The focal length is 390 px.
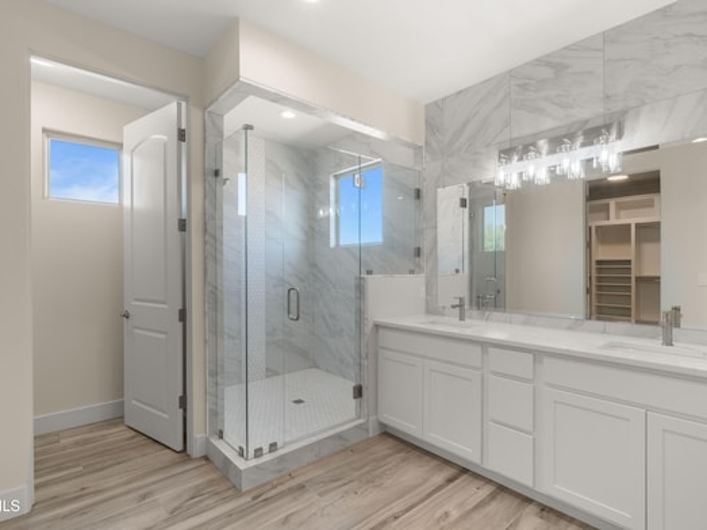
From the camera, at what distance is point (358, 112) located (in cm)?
297

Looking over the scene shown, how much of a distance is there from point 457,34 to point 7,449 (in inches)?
136

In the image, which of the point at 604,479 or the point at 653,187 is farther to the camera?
the point at 653,187

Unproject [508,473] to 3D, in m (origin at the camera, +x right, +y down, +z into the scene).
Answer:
(0.87, 1.16, 2.14)

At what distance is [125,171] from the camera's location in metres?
3.16

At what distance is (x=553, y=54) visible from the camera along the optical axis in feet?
8.44

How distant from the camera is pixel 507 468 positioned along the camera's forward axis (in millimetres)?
2141

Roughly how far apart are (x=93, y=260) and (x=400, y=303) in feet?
8.42

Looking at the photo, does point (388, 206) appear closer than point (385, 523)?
No

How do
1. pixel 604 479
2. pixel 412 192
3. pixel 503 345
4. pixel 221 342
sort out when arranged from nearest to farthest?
pixel 604 479 < pixel 503 345 < pixel 221 342 < pixel 412 192

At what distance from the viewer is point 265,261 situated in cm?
270

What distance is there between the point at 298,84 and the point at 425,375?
2.12 meters

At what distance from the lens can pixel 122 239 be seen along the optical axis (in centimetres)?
342

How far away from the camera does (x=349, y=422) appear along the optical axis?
9.48 ft

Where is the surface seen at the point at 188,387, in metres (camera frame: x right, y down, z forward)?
(-1.12, 0.84, 2.69)

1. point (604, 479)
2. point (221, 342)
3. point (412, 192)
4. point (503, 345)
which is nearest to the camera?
point (604, 479)

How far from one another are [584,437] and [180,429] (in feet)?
8.09

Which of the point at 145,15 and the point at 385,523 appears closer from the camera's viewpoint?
the point at 385,523

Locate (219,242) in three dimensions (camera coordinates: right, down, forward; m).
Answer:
(-0.90, -0.15, 2.66)

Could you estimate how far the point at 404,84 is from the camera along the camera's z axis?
3.10 meters

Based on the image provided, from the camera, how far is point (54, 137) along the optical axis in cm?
320

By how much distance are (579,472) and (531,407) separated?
0.34 meters

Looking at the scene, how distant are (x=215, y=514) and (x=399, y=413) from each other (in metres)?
1.31
